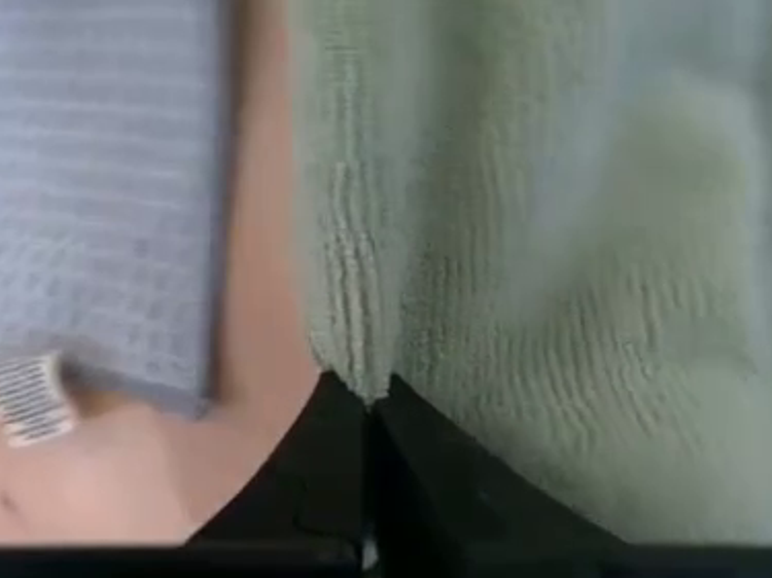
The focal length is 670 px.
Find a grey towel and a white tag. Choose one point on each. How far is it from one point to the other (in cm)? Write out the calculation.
Grey towel: at (5, 60), depth ≈ 17.5 cm
White tag: at (27, 400), depth ≈ 17.5 cm
Gap in the image plane ≈ 8.9 cm
Depth gap = 17.5 - 17.5 = 0.0 cm
Distance = sqrt(gap in the image plane^2 + depth gap^2) = sqrt(8.9^2 + 0.0^2) = 8.9 cm
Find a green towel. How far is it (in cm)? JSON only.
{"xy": [630, 118], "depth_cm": 11.5}
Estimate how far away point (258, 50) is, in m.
0.15
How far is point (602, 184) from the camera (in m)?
0.12
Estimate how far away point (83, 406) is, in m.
0.18
